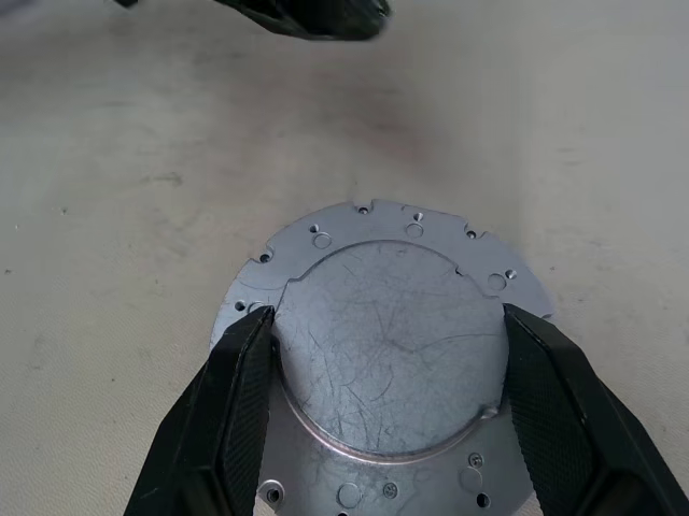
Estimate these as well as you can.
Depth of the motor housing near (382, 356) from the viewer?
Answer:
The depth is 94 mm.
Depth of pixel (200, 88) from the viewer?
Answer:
The depth is 193 mm.
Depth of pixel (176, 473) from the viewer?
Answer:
The depth is 59 mm.
